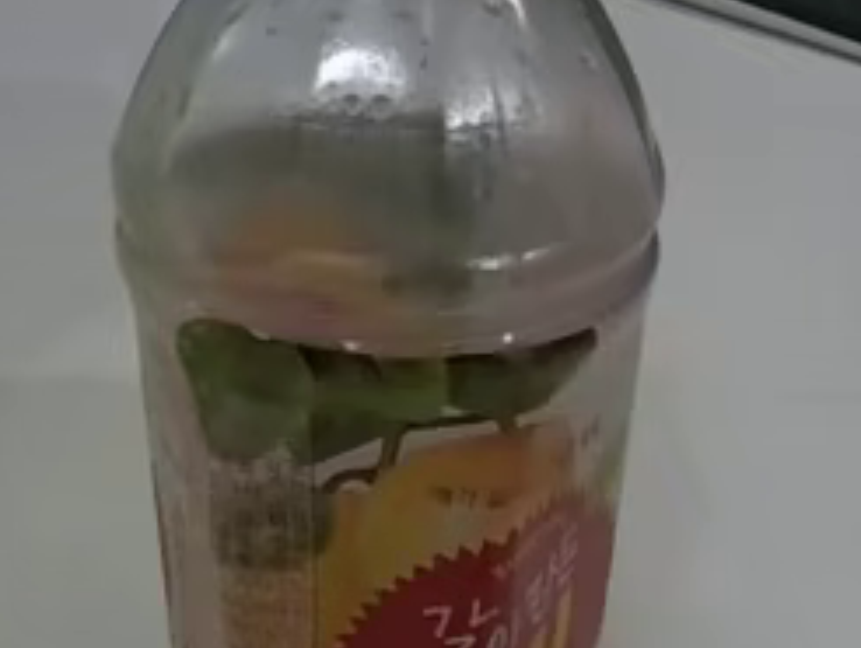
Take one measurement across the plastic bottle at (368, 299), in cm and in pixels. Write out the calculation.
True size ≈ 6.0 cm
Edge pixels: (134, 299), (642, 299)
Apparent size = 642 − 134 = 508 px
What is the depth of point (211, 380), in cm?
16.0
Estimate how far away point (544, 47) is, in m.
0.147
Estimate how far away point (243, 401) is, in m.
0.160
